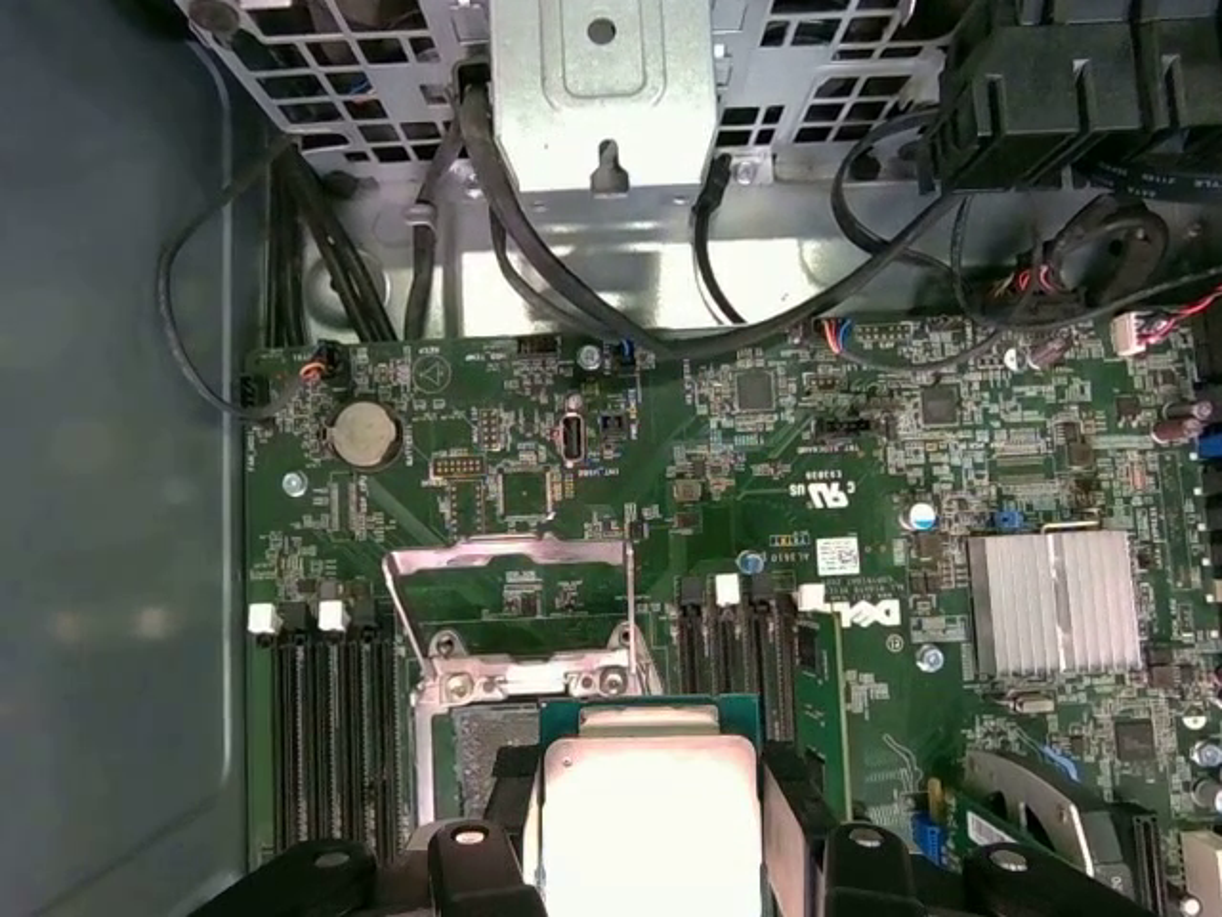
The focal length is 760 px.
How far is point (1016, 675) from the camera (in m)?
0.22
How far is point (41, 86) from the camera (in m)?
0.16
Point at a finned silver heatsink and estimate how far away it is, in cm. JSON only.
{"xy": [1049, 604], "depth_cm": 22.4}
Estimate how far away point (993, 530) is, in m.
0.23
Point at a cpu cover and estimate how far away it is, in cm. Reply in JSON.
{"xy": [472, 556], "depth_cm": 23.4}
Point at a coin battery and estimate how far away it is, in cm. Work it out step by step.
Pixel: (361, 428)
Edge pixels: (334, 416), (398, 454)
Span in pixels = √((398 − 334)² + (454 − 416)²) = 74 px
Actual span ≈ 2.3 cm
Distance from the camera = focal length × actual span ÷ span in pixels = 760 × 2.3 ÷ 74 = 23.6 cm
